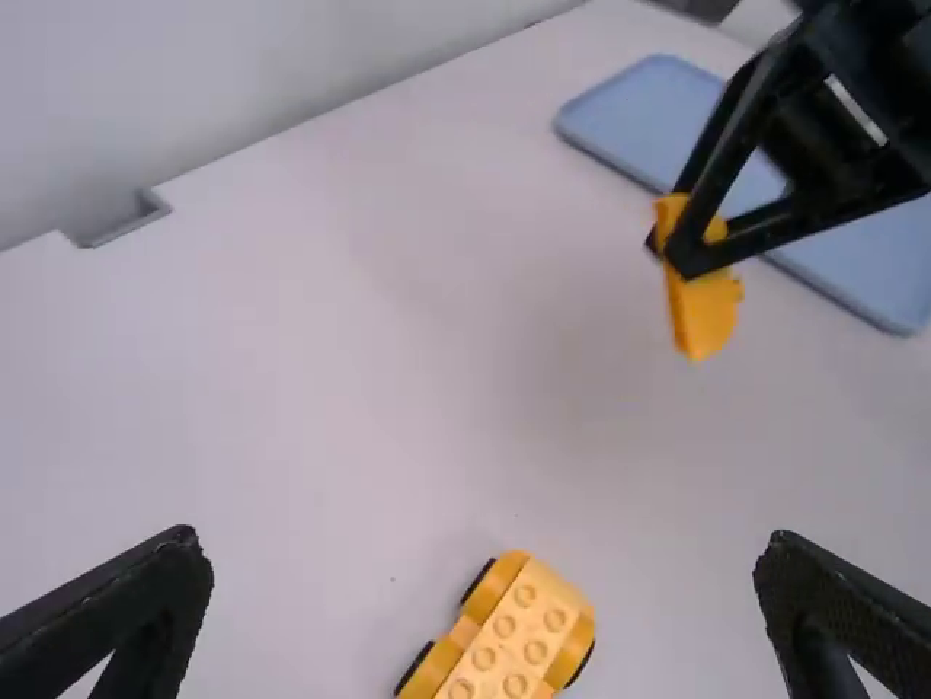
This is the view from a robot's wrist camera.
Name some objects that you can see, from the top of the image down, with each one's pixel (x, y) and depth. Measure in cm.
blue tray: [645, 121], 60.1 cm
yellow toy car: [521, 629], 24.1 cm

